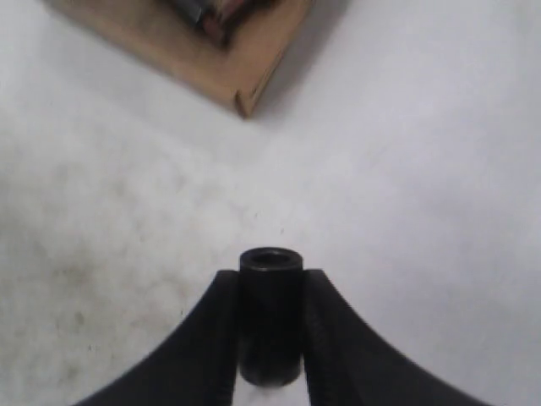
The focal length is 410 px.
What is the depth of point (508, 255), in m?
0.241
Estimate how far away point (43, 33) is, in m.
0.270
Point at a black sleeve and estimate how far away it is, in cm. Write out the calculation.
Pixel: (270, 331)
Edge pixels: (271, 247), (271, 386)
Size in pixels = 386 − 247 = 139 px
Real size ≈ 3.6 cm
Distance = focal length × real size / size in pixels = 410 × 3.6 / 139 = 10.6 cm
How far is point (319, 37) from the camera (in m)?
0.260
